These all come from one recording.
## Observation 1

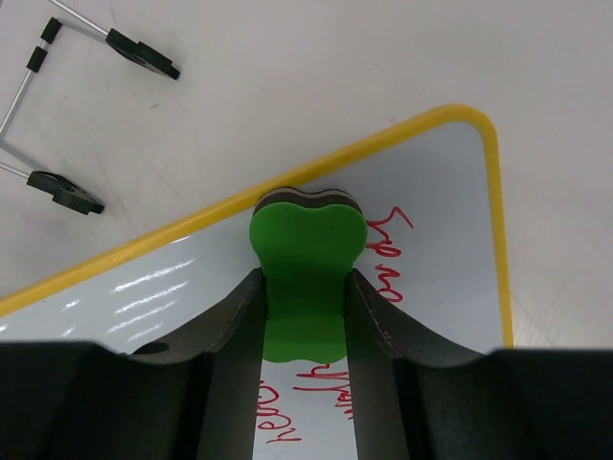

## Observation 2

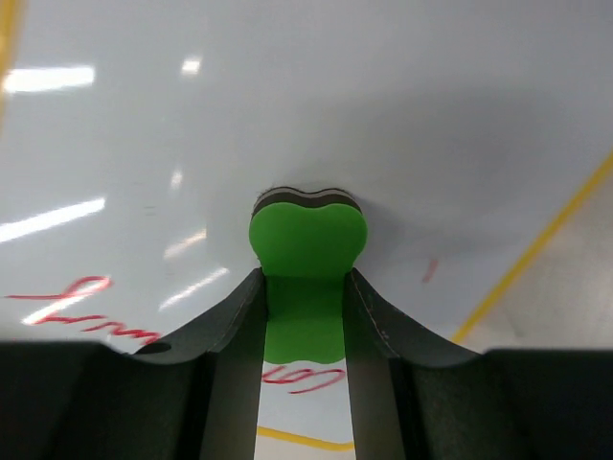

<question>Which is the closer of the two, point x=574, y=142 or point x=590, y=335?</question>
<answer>Point x=574, y=142 is nearer the lens.</answer>
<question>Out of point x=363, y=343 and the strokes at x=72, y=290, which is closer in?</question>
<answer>Point x=363, y=343 is closer to the camera.</answer>
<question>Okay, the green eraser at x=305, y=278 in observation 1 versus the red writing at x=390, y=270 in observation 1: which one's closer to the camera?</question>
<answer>Pretty sure it's the green eraser.</answer>
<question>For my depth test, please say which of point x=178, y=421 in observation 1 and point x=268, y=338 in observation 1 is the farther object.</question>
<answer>The farther one is point x=268, y=338 in observation 1.</answer>
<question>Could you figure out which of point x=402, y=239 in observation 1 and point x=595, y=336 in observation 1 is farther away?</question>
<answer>It would be point x=595, y=336 in observation 1.</answer>
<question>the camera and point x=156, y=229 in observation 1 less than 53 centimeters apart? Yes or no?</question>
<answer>Yes.</answer>
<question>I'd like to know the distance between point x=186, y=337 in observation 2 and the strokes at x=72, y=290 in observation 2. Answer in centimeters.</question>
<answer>I'd say 10.1 centimeters.</answer>
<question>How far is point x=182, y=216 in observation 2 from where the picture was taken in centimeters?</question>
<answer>The depth is 14.7 centimeters.</answer>
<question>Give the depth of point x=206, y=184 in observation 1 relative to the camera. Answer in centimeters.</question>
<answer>It's about 33.2 centimeters away.</answer>
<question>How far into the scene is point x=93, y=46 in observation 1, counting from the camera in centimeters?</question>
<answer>Roughly 38.8 centimeters from the viewpoint.</answer>
